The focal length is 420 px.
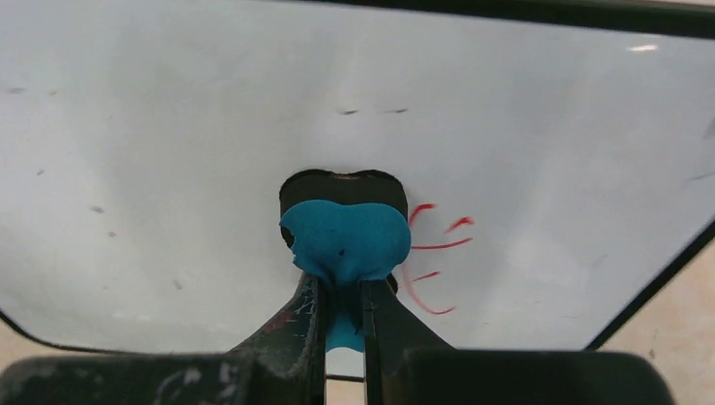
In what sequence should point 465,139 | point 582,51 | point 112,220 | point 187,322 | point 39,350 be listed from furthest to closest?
point 39,350
point 187,322
point 112,220
point 465,139
point 582,51

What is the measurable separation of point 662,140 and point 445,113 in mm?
55

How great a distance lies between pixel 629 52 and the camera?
90mm

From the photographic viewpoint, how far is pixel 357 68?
10.5 cm

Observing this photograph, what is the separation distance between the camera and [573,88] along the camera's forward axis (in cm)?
9.7

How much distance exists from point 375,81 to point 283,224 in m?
0.047

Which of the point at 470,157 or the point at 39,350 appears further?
the point at 39,350

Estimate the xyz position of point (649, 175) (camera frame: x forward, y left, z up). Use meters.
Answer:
(0.116, -0.083, 0.008)

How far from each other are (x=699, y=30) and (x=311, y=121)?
90 mm

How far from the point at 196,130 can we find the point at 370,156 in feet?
0.170

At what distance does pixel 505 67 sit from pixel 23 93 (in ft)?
0.425

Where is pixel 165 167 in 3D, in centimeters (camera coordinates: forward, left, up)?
(13.5, 6.2, 1.1)

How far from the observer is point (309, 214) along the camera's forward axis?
0.118 meters

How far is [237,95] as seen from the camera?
0.115 metres

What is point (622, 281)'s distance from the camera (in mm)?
151

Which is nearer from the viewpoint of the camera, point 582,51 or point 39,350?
point 582,51

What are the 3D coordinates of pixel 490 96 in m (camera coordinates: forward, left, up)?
(0.103, -0.033, 0.026)

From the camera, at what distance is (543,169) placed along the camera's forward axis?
11.7 centimetres

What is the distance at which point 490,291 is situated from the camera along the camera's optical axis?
16.2 centimetres

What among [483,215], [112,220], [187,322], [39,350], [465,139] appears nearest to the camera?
[465,139]

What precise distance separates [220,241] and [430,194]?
0.082 m

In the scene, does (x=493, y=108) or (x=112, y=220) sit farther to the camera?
(x=112, y=220)

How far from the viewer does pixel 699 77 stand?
0.092 m
